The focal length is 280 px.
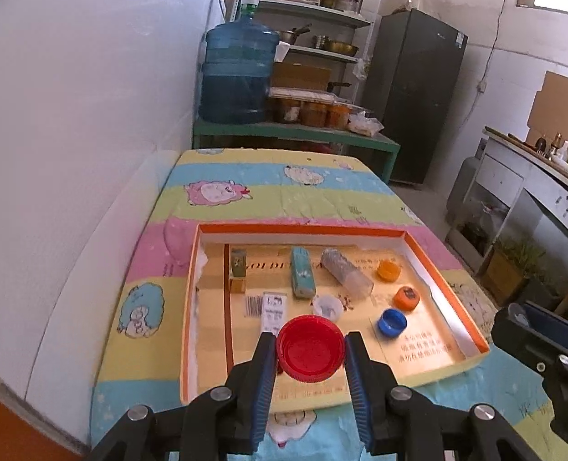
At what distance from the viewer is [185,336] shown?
0.671 feet

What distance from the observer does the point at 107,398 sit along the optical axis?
0.560 feet

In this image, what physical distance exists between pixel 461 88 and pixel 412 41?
65.5cm

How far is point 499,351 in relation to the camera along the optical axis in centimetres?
25.0

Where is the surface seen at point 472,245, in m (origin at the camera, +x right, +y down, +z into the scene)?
(1.063, 0.055, 1.331)

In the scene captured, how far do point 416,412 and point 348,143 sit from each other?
107.2cm

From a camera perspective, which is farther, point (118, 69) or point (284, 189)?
point (284, 189)

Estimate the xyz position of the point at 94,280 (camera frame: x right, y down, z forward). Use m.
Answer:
(-0.187, 0.041, 0.225)

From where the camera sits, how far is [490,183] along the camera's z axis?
1.18 meters

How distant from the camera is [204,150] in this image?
701 mm

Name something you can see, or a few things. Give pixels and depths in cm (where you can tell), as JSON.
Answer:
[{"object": "teal rectangular box", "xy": [303, 272], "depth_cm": 31.1}, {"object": "clear tube", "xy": [345, 272]}, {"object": "shallow orange-rimmed cardboard tray", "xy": [447, 289], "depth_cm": 29.7}, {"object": "cartoon-print tabletop", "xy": [270, 196], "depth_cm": 50.1}, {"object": "clear cap", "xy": [328, 306]}, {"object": "blue cap", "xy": [391, 321], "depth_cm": 27.4}]

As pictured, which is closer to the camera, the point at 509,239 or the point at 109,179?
the point at 109,179

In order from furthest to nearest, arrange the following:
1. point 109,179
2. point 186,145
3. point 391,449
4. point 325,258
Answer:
1. point 186,145
2. point 325,258
3. point 109,179
4. point 391,449

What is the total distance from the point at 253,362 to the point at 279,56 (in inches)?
55.41

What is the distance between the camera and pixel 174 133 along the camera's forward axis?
0.61m

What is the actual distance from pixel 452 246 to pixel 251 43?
1.50m

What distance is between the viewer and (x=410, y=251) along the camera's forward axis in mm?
379

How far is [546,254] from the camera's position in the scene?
3.253 ft
